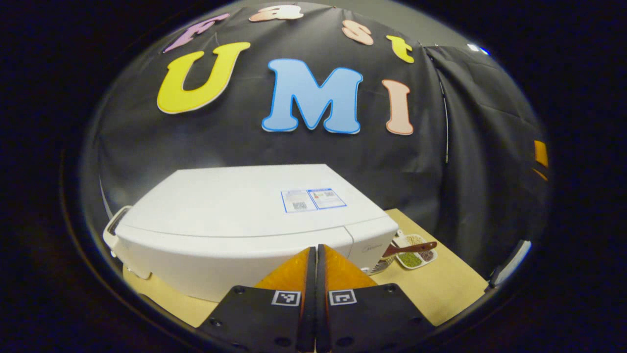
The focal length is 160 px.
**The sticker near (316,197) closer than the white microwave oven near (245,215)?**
nope

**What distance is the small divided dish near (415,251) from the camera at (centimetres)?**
roughly 25.6 centimetres

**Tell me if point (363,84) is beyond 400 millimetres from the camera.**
yep

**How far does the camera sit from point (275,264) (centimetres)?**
roughly 13.8 centimetres

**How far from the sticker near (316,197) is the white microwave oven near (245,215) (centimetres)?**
roughly 10.8 centimetres

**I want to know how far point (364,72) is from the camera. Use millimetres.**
roughly 460 millimetres

